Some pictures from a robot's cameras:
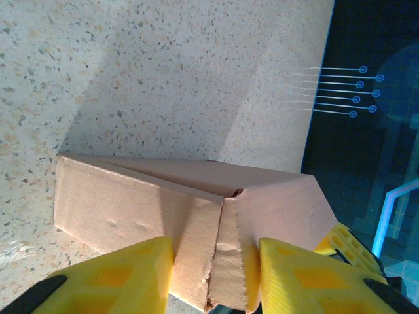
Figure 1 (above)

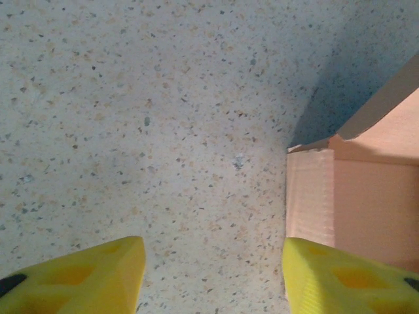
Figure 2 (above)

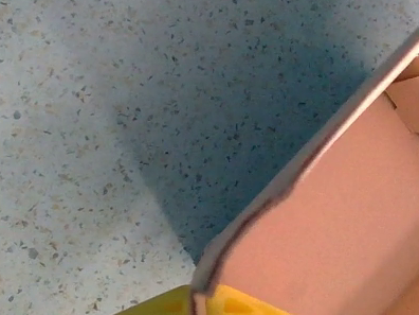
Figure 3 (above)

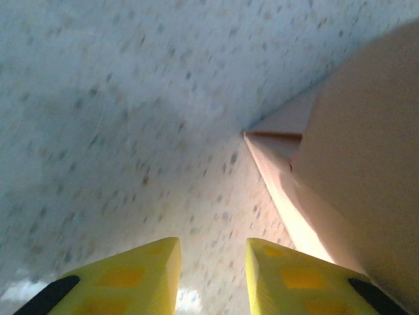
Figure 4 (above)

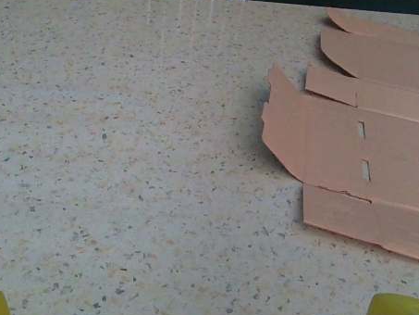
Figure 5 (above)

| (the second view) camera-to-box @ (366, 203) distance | 20.4 centimeters |
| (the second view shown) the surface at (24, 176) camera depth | 12.9 centimeters |
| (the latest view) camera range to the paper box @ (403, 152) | 27.6 centimeters |
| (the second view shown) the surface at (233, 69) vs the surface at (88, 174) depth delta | 3.3 centimeters |
